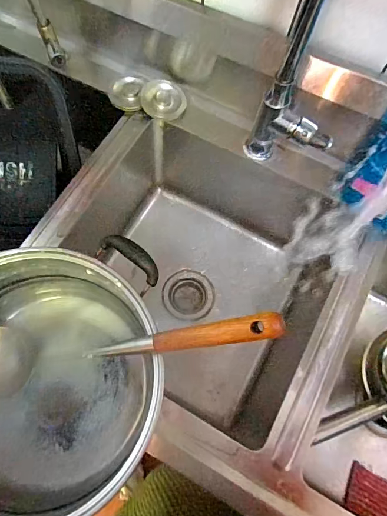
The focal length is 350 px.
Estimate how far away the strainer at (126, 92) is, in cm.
65.3
